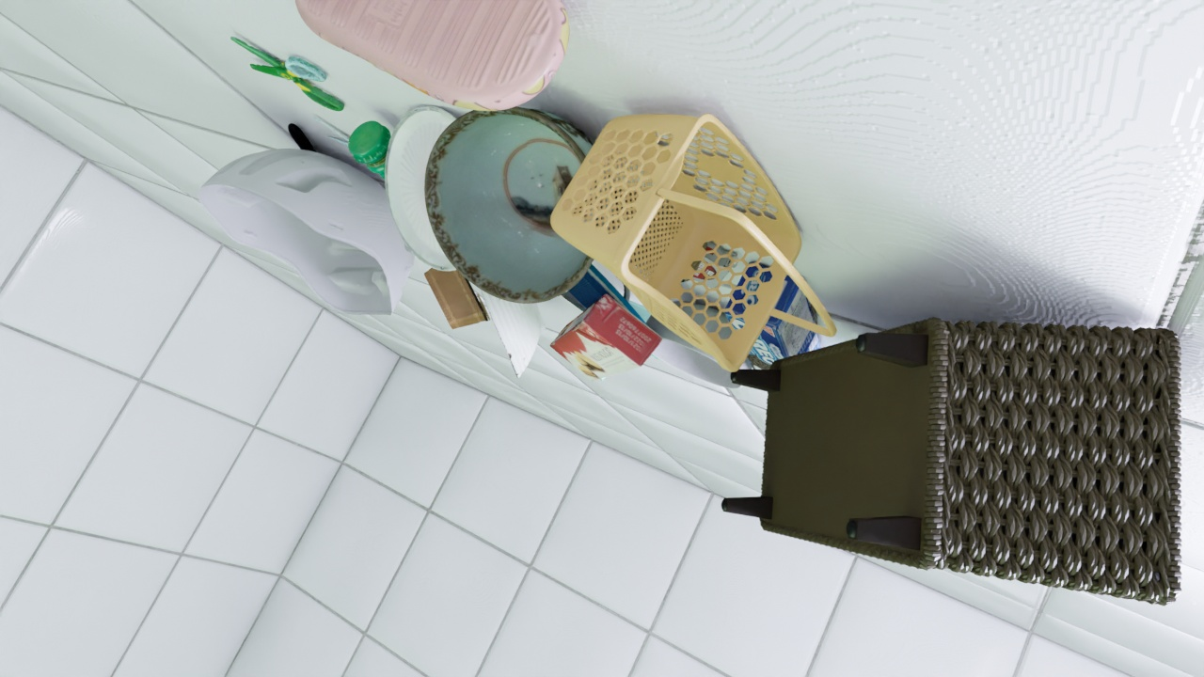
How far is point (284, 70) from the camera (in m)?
0.877
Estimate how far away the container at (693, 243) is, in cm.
62.1
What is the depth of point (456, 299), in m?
1.288
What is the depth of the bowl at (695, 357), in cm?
99.4
